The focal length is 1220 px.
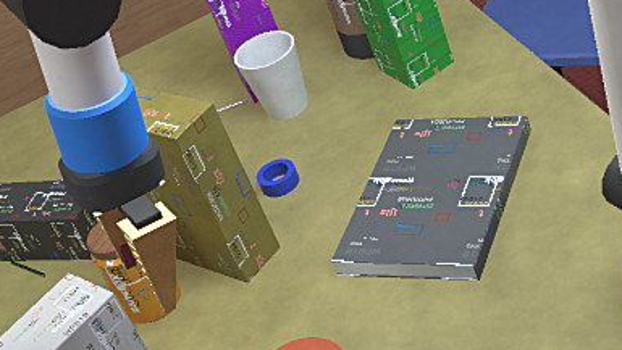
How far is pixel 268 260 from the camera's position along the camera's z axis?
53.16 inches

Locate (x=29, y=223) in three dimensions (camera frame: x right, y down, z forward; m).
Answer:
(-0.333, 0.057, 1.444)

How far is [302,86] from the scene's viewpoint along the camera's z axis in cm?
154.2

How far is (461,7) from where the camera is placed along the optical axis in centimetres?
162.0

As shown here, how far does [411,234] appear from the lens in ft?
4.177

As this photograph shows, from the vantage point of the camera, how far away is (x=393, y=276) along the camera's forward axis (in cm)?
126.4

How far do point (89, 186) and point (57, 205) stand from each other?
74.1 cm

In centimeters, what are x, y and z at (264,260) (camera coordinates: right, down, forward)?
(-5.2, 9.5, 134.4)

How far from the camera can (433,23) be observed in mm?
1485

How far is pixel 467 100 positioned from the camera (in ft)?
4.779

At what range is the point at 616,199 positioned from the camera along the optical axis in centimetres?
103.5

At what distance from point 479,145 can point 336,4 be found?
12.47 inches

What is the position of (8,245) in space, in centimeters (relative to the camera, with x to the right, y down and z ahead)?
(-36.8, 8.7, 148.7)

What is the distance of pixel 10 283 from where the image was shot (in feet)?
4.839
